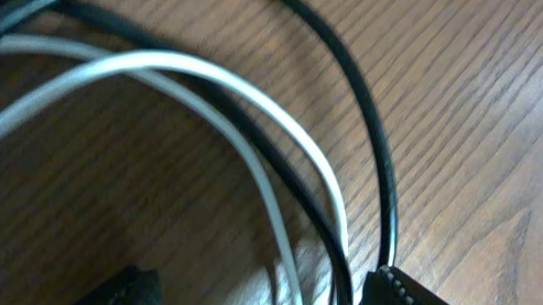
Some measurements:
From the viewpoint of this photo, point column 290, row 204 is 0.114 m away.
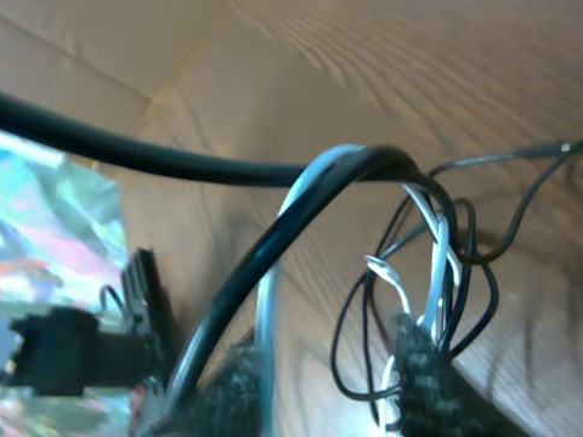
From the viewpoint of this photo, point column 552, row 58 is 0.280 m away.
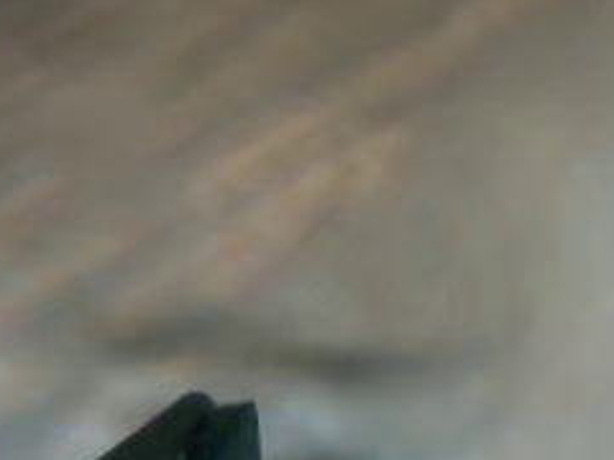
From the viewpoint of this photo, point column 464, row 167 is 0.262 m away.
